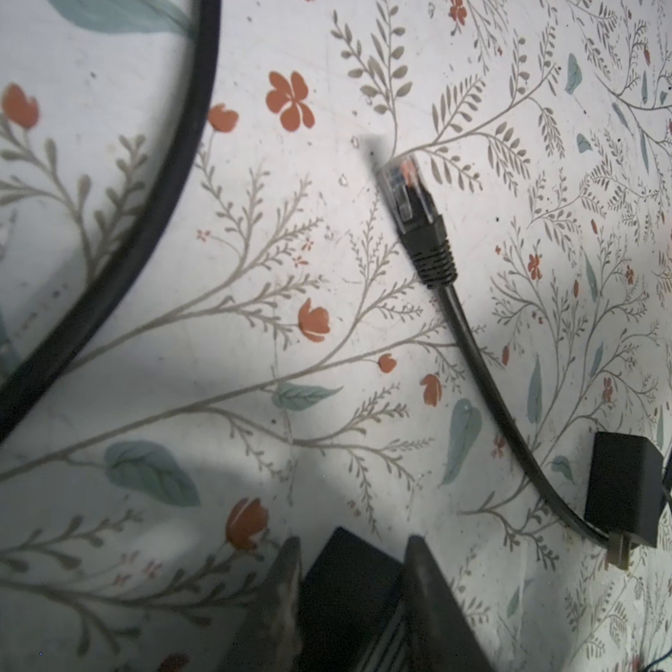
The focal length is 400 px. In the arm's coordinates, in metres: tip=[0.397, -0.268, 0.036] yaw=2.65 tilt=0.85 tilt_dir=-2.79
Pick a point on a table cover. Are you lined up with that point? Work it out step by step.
Table cover: at (214, 321)
Spot straight below the gripper: (300, 537)
Offset right in the image ≈ -0.027 m
Offset up in the image ≈ 0.054 m
Image right, in the arm's axes = (cos(yaw), sin(yaw)) = (cos(2.65), sin(2.65)) = (-0.882, 0.472)
Image up, in the arm's axes = (-sin(yaw), cos(yaw)) = (-0.472, -0.882)
Move = offset right × image right + offset up × image up = -0.027 × (-0.882, 0.472) + 0.054 × (-0.472, -0.882) = (-0.002, -0.060) m
Target = tip + move = (0.397, -0.268) + (-0.002, -0.060) = (0.395, -0.328) m
Distance to move = √((-0.002)² + (-0.060)²) = 0.060 m
Lined up (within 0.02 m)? 0.060 ≥ 0.02, so no
